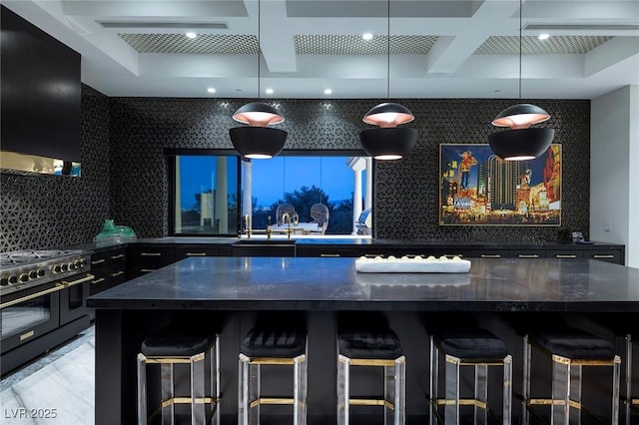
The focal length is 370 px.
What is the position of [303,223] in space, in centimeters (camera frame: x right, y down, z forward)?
(-32, 22, 717)

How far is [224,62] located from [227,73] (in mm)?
136

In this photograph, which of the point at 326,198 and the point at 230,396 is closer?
the point at 230,396

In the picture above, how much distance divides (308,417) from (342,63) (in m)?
3.64

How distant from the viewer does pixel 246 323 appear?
7.39ft

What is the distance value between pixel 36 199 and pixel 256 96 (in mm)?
2787

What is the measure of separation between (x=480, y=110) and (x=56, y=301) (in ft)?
18.0

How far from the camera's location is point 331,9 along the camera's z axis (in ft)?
10.1

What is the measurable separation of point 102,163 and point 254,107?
368cm

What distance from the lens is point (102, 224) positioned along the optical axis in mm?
4980

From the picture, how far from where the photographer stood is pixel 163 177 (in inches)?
204

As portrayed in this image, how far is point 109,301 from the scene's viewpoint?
1.75m

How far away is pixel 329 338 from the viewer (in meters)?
2.25

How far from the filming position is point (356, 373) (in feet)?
7.38

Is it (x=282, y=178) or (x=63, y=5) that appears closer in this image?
(x=63, y=5)

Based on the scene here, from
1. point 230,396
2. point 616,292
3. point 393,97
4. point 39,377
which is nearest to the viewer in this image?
point 616,292

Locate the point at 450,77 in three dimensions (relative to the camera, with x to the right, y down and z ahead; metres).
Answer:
(1.53, -1.57, 4.27)

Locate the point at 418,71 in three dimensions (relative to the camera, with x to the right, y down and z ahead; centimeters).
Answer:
(116, -165, 427)

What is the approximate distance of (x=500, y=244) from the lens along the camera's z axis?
15.1 feet

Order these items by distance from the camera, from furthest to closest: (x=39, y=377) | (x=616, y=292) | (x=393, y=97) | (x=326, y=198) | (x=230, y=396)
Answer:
1. (x=326, y=198)
2. (x=393, y=97)
3. (x=39, y=377)
4. (x=230, y=396)
5. (x=616, y=292)

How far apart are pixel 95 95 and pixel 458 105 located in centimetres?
488

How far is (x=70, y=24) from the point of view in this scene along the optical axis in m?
3.15
